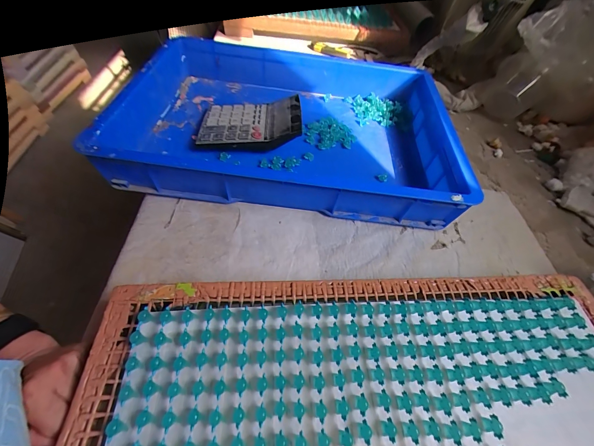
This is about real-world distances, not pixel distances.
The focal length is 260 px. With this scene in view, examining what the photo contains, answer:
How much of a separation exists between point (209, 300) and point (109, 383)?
0.374ft

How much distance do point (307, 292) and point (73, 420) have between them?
0.246m

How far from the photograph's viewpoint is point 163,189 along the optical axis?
43.5 centimetres

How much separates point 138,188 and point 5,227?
3.557ft

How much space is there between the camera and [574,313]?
0.316 meters

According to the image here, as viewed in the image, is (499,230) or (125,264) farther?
(499,230)

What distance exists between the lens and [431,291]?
1.091ft

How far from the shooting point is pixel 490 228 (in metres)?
0.479

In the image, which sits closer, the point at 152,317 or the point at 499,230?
the point at 152,317

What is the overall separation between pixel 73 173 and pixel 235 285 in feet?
4.943

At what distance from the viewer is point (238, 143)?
489 millimetres

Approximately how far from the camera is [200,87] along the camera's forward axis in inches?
25.12

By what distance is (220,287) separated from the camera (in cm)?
31.1

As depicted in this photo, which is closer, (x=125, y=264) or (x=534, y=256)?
(x=125, y=264)

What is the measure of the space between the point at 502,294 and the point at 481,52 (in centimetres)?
67.5

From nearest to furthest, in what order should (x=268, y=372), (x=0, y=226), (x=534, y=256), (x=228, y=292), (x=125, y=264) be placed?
(x=268, y=372), (x=228, y=292), (x=125, y=264), (x=534, y=256), (x=0, y=226)

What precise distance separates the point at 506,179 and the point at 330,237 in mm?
427

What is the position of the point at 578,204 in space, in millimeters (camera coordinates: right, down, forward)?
(544, -35, 499)

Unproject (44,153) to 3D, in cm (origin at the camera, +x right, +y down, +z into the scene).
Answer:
(-131.5, -36.1, 134.8)

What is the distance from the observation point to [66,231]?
1194mm

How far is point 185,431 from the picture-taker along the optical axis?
23.9 cm

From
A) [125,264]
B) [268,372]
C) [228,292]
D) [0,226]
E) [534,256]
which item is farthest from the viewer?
[0,226]

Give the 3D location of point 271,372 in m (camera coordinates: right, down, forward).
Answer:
(-0.027, 0.159, 0.276)
